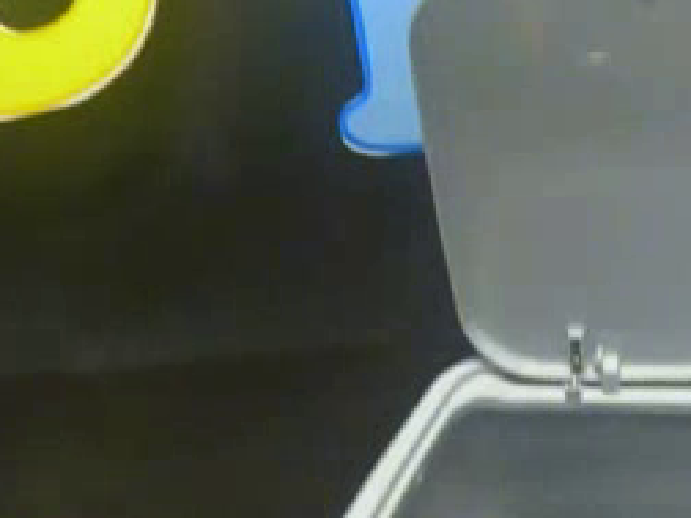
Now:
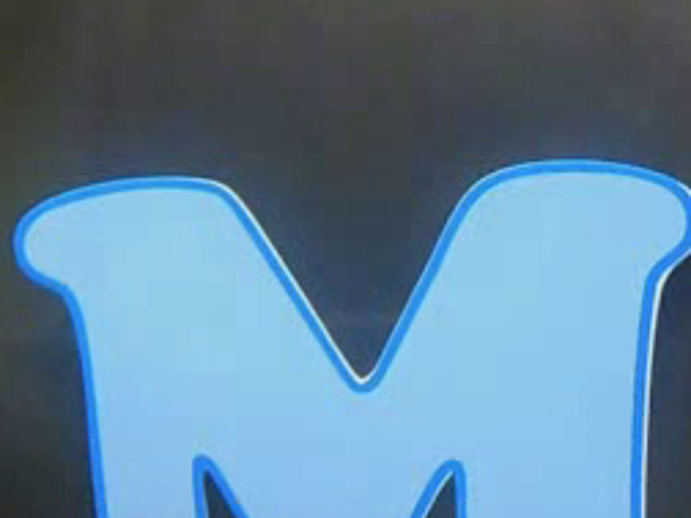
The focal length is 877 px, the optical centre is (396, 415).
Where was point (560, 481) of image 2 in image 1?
out of view
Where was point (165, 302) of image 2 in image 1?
out of view
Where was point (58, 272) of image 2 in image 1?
out of view
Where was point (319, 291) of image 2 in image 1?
out of view
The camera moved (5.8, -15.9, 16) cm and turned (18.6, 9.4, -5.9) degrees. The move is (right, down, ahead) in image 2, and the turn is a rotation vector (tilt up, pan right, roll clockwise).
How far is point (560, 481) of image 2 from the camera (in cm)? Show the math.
Match in image 1: out of view, so can't triangulate
Estimated depth ≈ 42.5 cm
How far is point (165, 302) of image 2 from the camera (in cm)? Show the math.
Match in image 1: out of view, so can't triangulate
Estimated depth ≈ 43.1 cm
